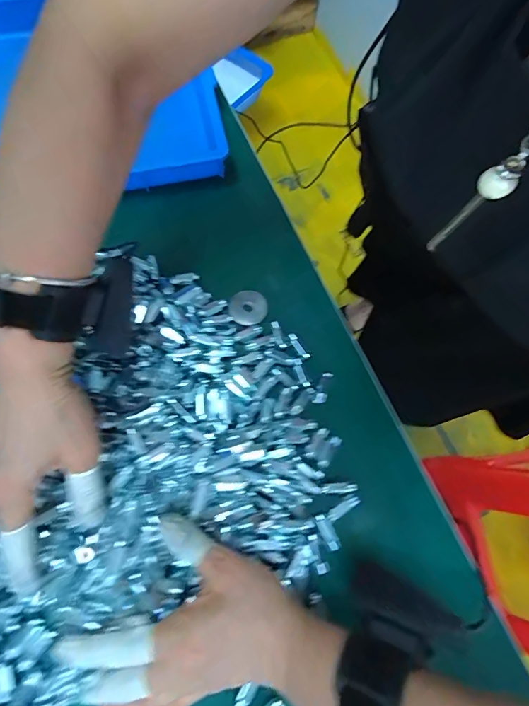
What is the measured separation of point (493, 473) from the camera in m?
1.00

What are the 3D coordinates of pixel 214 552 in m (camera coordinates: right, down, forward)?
(-0.036, 0.134, 0.295)

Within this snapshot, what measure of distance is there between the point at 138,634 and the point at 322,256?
1.22 m

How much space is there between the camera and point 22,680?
0.31 meters

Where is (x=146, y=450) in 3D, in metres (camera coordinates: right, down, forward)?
(-0.093, 0.073, 0.323)

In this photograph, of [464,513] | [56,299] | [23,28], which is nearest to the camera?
[56,299]

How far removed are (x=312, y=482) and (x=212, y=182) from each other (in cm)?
32.7

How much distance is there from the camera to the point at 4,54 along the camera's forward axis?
470 millimetres

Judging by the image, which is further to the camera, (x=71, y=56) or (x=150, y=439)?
(x=150, y=439)

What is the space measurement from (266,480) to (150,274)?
21.9 centimetres

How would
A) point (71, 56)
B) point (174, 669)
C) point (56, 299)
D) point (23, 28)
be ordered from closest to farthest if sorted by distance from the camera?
point (71, 56), point (56, 299), point (174, 669), point (23, 28)

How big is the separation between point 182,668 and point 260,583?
0.210 ft

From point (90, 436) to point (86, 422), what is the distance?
1.0 centimetres

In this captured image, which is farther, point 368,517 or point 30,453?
point 368,517

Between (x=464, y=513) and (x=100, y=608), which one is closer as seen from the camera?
(x=100, y=608)

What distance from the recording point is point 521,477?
94.8 centimetres

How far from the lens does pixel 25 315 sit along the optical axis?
0.23 meters

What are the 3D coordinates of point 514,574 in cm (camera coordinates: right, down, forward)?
(64.6, 56.6, 116.7)

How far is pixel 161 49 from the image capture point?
0.19 m

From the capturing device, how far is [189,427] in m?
0.34

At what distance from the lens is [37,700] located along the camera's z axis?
0.30 m

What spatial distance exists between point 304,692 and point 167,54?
1.173 feet

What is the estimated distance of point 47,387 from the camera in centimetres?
25.2
